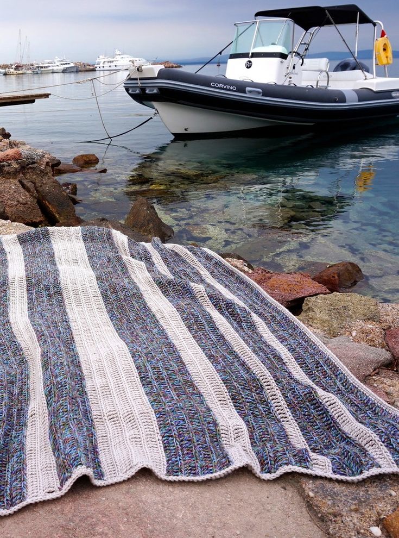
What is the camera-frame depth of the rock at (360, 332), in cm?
254.7
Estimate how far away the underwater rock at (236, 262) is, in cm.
373.4
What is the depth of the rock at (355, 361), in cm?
214.3
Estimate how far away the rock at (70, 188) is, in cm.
691.4
